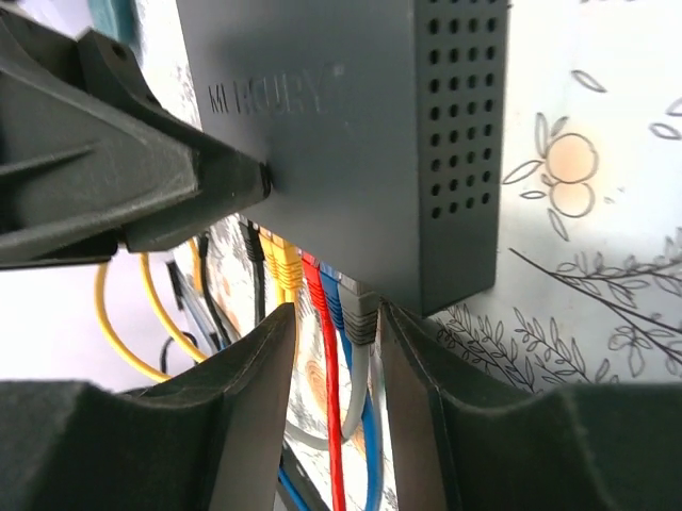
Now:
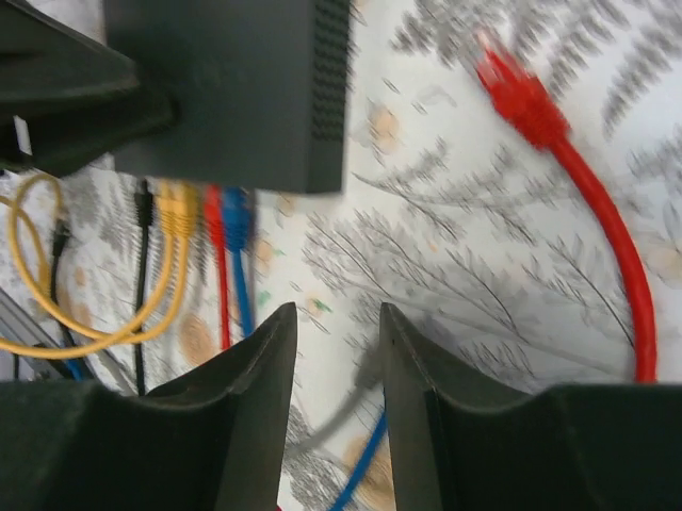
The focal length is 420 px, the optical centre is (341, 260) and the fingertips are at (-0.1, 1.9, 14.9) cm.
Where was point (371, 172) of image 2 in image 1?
[541, 249]
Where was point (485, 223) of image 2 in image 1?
out of view
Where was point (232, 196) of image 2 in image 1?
[328, 268]
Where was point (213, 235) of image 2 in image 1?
[314, 297]
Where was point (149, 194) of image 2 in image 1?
[253, 229]
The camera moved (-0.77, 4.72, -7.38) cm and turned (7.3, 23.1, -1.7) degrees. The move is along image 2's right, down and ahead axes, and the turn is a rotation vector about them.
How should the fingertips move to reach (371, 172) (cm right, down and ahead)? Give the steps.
In image 1: (541, 249)
Lens distortion: small
Corrected for the turn = (541, 249) rotated by (-7.3, -23.1, 1.7) degrees = (358, 305)
Shift in y = 305 − 172 = 133 px
Pixels from centre = 305 − 260 = 45 px
Depth = (focal length × move down − pixels from centre × move ahead) / shift = (420 × 4.72 − 45 × (-7.38)) / 133 = (1982.4 − (-332.1)) / 133 = 2314.5 / 133 = 17.4 cm
Right of the camera = (x − centre x) × depth / focal length = (371 − 341) × 17.4 / 420 = 1.2 cm
Down from the camera = (y − centre y) × depth / focal length = (172 − 260) × 17.4 / 420 = -3.6 cm
Offset = (right, down, depth) − fingertips = (1.2, -3.6, 17.4) − (-0.1, 1.9, 14.9) = (1.3, -5.5, 2.5) cm
Between the fingers? no
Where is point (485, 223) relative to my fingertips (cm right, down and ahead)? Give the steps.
In image 1: out of view, so can't triangulate
Depth ≈ 14.9 cm
Right of the camera = (x − centre x) × depth / focal length = (485 − 341) × 14.9 / 420 = 5.1 cm
Down from the camera = (y − centre y) × depth / focal length = (223 − 260) × 14.9 / 420 = -1.3 cm
Offset = (right, down, depth) − fingertips = (5.1, -1.3, 14.9) − (-0.1, 1.9, 14.9) = (5.2, -3.2, 0.0) cm
Between the fingers? no
